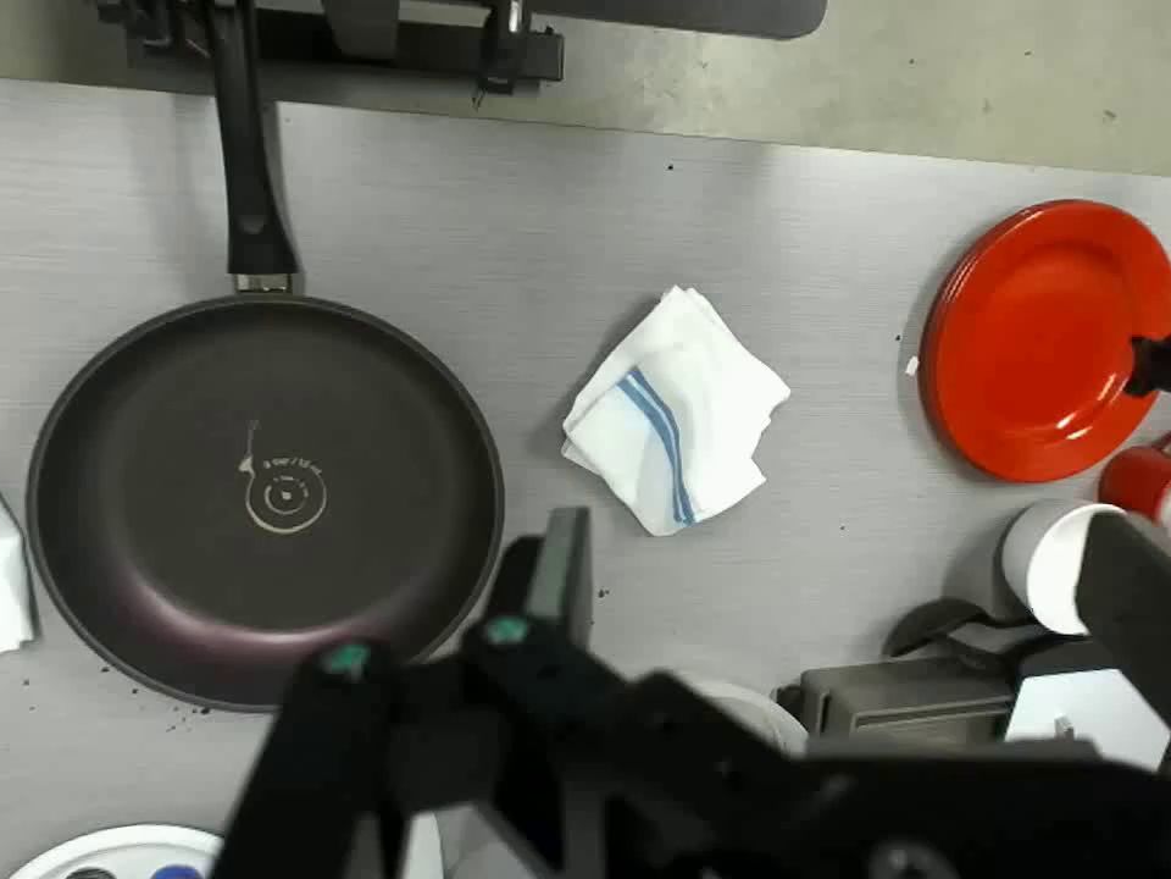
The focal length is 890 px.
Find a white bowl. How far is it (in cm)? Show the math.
Pixel: (1049, 563)
Edge pixels: (1035, 618), (1072, 500)
Span in pixels = sqrt((1072 - 1035)^2 + (618 - 500)^2) = 124 px
Actual span: about 11.7 cm
Depth = focal length * actual span / span in pixels = 890 * 11.7 / 124 = 84.0 cm
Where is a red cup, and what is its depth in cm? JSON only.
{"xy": [1150, 477], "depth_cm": 82.7}
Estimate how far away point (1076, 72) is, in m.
1.741
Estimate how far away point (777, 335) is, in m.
0.758
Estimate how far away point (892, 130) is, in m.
1.675
